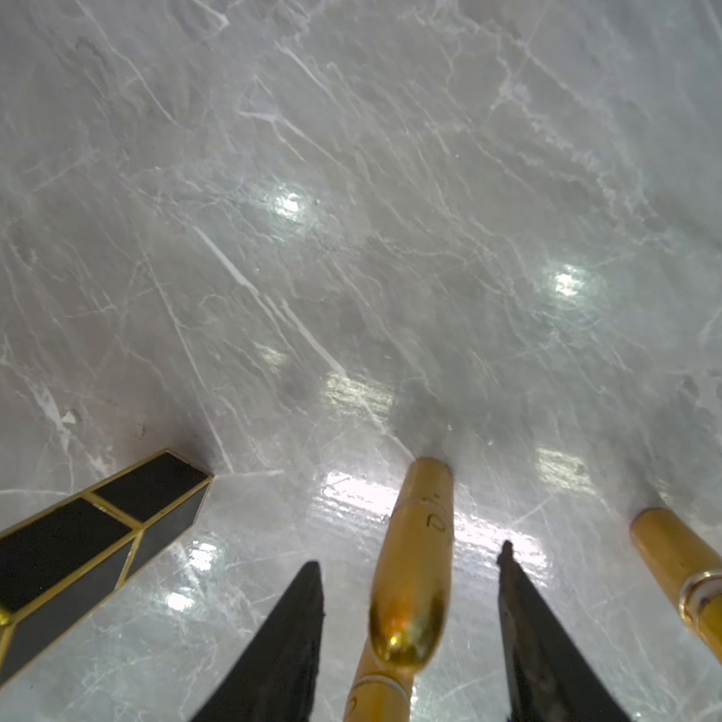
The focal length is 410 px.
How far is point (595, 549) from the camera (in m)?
0.14
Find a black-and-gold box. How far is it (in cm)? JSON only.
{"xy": [9, 592], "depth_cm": 9.2}
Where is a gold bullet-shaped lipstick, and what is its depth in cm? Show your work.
Position in the image: (414, 567)
Edge pixels: (378, 560), (451, 570)
Span in pixels = sqrt((451 - 378)^2 + (570 - 560)^2) = 74 px
Physical span ≈ 1.8 cm
Depth = focal length * physical span / span in pixels = 410 * 1.8 / 74 = 10.0 cm
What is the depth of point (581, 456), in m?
0.14
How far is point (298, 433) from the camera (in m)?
0.15
